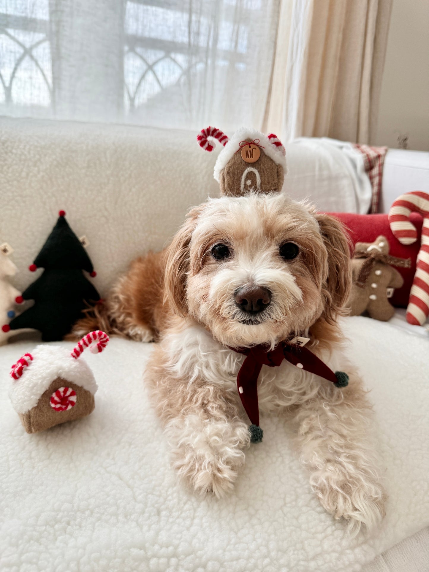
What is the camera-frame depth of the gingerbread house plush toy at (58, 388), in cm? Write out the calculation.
Edge pixels: (104, 332), (27, 432)
True size across the line of sight ≈ 12.0 cm
Size in the image = √((104 − 27)² + (432 − 332)²) = 126 px
Focal length ≈ 420 px
Depth = focal length × true size / size in the image = 420 × 12.0 / 126 = 40.0 cm
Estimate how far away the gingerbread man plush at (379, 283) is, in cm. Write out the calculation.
Edge pixels: (379, 235), (380, 320)
True size across the line of sight ≈ 12.6 cm
Size in the image = √((380 − 379)² + (320 − 235)²) = 85 px
Depth = focal length × true size / size in the image = 420 × 12.6 / 85 = 62.3 cm
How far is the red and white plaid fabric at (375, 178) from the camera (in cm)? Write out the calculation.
Edge pixels: (361, 144), (378, 212)
True size across the line of sight ≈ 12.8 cm
Size in the image = √((378 − 361)² + (212 − 144)²) = 70 px
Depth = focal length × true size / size in the image = 420 × 12.8 / 70 = 76.8 cm
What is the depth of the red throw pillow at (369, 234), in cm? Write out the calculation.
Edge pixels: (329, 213), (405, 307)
True size across the line of sight ≈ 18.7 cm
Size in the image = √((405 − 329)² + (307 − 213)²) = 121 px
Depth = focal length × true size / size in the image = 420 × 18.7 / 121 = 64.9 cm
